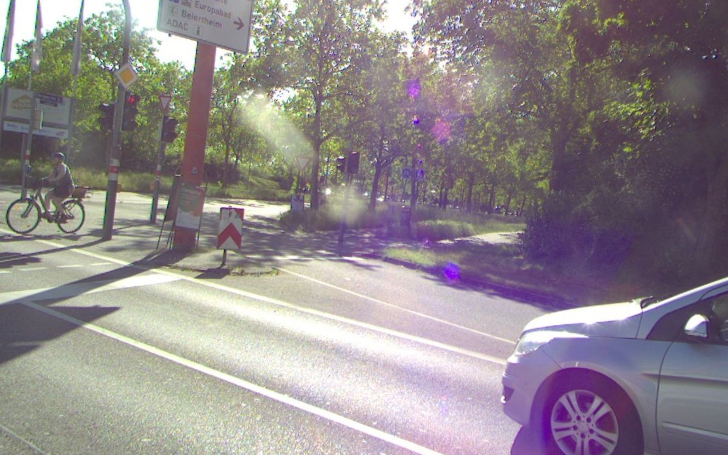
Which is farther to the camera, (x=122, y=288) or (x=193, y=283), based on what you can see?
(x=193, y=283)

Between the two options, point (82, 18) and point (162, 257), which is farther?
point (82, 18)

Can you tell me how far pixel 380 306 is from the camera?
10.1m

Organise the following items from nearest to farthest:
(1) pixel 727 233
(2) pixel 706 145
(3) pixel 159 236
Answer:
(2) pixel 706 145
(1) pixel 727 233
(3) pixel 159 236

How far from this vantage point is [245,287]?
10.3 meters

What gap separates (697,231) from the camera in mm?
13935

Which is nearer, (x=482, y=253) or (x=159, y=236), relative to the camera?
(x=159, y=236)

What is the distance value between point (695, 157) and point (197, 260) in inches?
406

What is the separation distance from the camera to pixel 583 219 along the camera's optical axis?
16.4 metres

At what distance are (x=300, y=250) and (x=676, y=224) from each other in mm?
9712

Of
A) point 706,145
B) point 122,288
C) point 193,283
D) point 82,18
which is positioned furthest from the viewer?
point 82,18

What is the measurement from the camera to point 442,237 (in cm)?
2671

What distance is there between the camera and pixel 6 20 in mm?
34459

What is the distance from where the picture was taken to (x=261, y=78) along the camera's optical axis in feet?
110

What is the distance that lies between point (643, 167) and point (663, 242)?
2.46m

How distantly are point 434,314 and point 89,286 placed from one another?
479cm

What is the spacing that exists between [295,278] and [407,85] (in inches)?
907

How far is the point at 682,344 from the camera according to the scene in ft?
12.3

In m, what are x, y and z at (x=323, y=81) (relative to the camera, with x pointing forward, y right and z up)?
(37.13, -2.23, 8.07)

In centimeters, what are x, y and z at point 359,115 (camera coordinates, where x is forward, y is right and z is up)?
(3258, -19, 545)

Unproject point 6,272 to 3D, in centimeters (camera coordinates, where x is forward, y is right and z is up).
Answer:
(913, -477, -57)

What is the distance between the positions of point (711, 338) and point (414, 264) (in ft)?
42.4

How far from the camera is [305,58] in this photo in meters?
33.6
